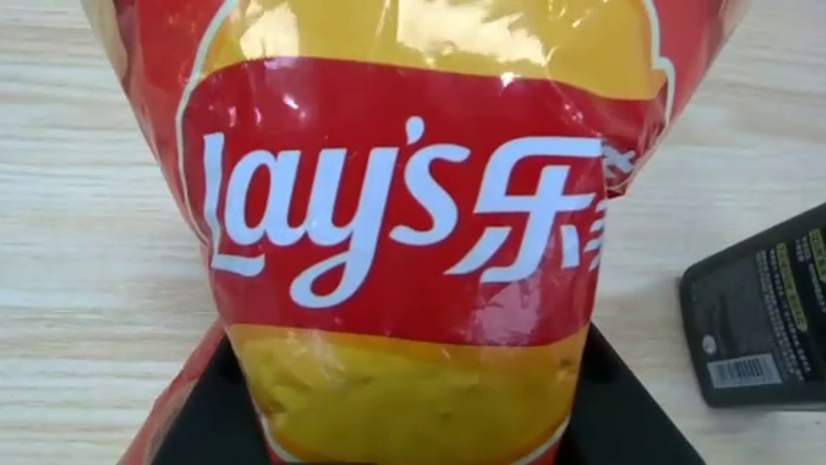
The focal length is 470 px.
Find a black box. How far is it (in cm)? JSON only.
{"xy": [766, 325], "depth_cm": 17.3}
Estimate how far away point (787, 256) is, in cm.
16.6
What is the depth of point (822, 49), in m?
0.27
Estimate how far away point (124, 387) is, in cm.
20.1
